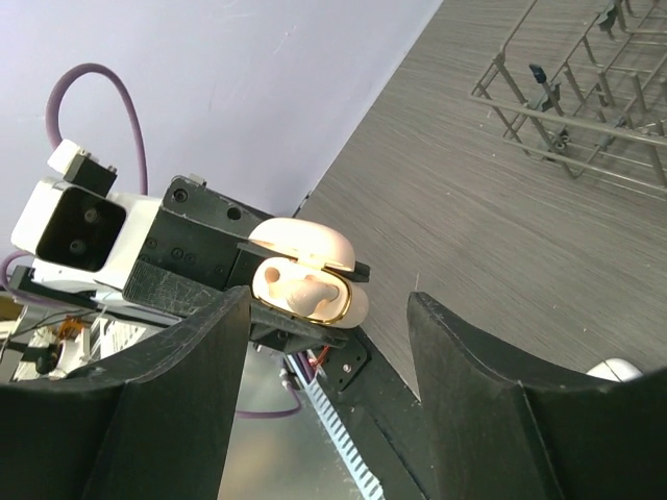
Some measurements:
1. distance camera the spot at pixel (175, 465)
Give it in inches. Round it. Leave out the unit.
3
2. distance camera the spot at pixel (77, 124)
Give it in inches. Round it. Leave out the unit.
23
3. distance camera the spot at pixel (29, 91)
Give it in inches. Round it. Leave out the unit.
22
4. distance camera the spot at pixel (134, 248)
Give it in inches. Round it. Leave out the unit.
9
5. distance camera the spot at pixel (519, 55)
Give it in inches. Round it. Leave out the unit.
21
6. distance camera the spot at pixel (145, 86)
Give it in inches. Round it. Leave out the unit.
24
